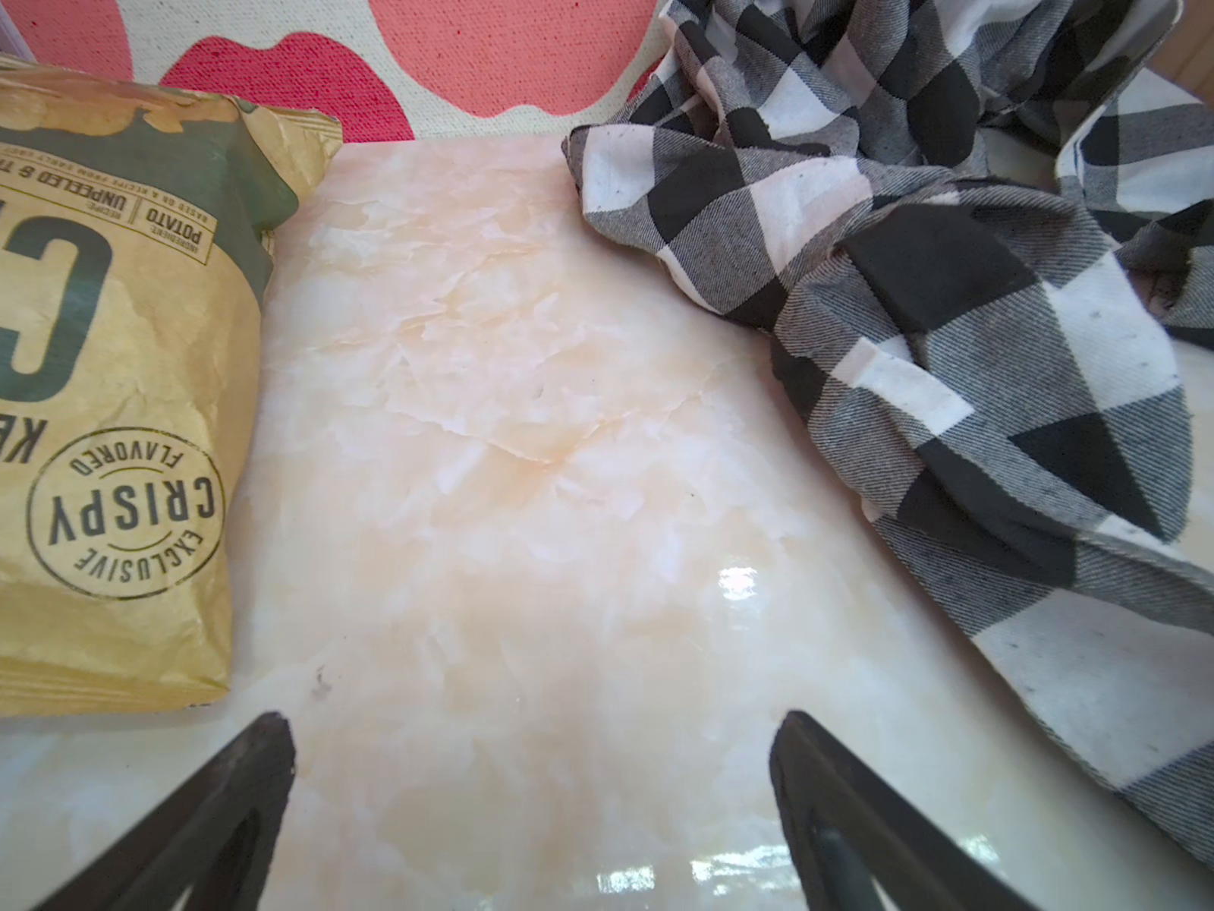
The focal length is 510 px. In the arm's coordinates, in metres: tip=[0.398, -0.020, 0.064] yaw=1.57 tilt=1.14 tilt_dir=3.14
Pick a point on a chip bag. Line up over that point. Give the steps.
Chip bag: pixel (14, 378)
Where the gripper would land: (543, 779)
Offset right in the picture: about -0.141 m
Offset up in the picture: about 0.080 m
Picture right, in the arm's axes = (cos(yaw), sin(yaw)) = (cos(1.57), sin(1.57)) = (0.001, 1.000)
Picture up, in the arm's axes = (-sin(yaw), cos(yaw)) = (-1.000, 0.001)
Move = offset right * picture right + offset up * picture up = -0.141 * (0.001, 1.000) + 0.080 * (-1.000, 0.001) = (-0.080, -0.141) m
Goal = tip + move = (0.398, -0.020) + (-0.080, -0.141) = (0.318, -0.161) m
Distance to move = sqrt((-0.080)^2 + (-0.141)^2) = 0.162 m
Lined up already (within 0.02 m)? 0.162 >= 0.02, so no
